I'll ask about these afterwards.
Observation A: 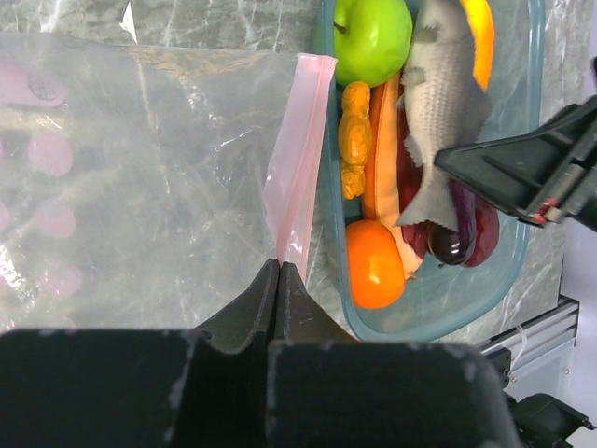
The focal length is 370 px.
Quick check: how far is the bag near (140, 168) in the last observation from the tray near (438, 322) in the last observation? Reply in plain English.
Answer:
It comes to 397 mm.
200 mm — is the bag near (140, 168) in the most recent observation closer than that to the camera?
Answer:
nope
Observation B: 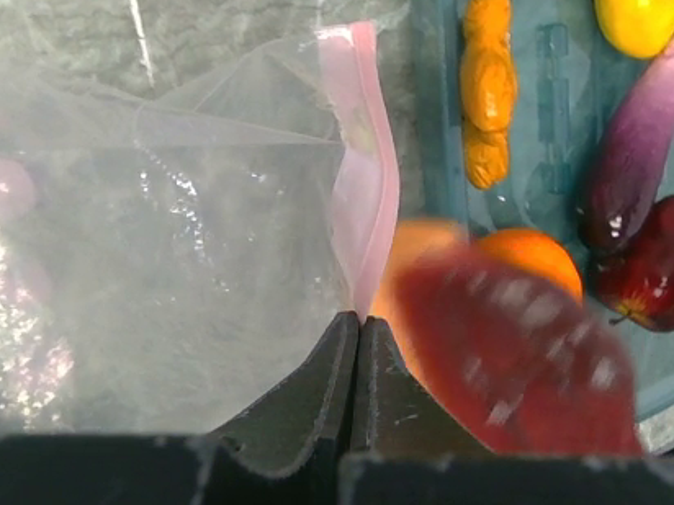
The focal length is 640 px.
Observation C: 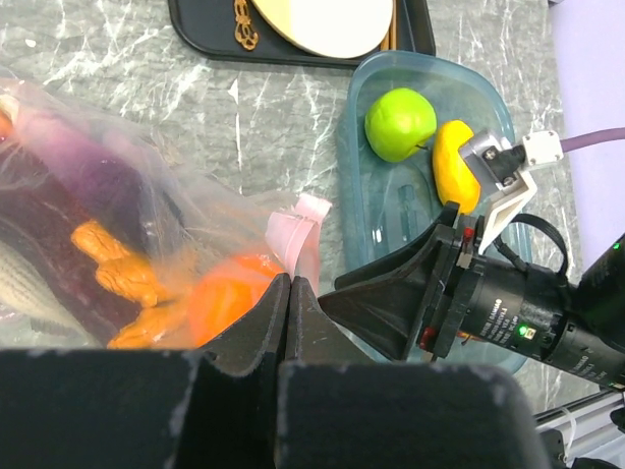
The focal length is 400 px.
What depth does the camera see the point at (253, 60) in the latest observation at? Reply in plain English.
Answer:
426 mm.
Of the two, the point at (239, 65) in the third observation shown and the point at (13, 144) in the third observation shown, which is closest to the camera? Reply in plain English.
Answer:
The point at (13, 144) in the third observation shown sits closer.
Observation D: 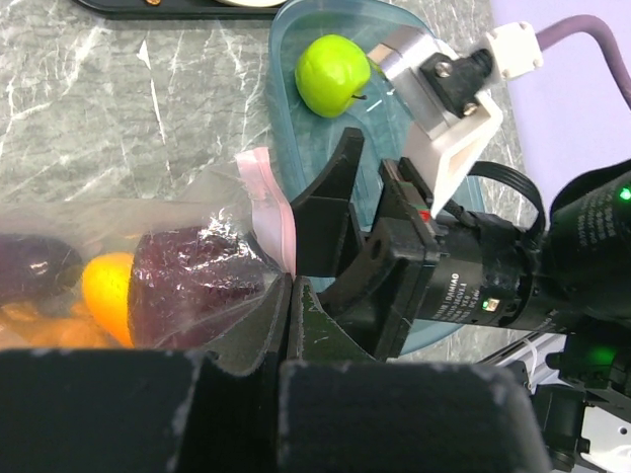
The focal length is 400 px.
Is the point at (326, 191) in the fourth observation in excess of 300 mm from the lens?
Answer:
nope
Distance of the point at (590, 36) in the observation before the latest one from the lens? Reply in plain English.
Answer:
The point at (590, 36) in the observation before the latest one sits about 703 mm away.
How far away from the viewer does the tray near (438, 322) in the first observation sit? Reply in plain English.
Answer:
Approximately 471 mm.
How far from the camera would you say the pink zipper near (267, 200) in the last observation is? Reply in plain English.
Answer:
I'd say 171 mm.
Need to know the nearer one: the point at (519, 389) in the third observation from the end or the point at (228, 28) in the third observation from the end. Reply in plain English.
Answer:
It looks like the point at (519, 389) in the third observation from the end is nearer.
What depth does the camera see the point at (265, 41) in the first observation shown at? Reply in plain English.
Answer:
Close to 313 mm.
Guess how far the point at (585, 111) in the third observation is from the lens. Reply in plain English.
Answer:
Roughly 711 mm from the viewpoint.
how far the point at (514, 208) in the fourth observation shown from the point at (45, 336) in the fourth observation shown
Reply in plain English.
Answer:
Close to 656 mm.
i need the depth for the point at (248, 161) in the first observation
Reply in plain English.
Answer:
It's 329 mm away.
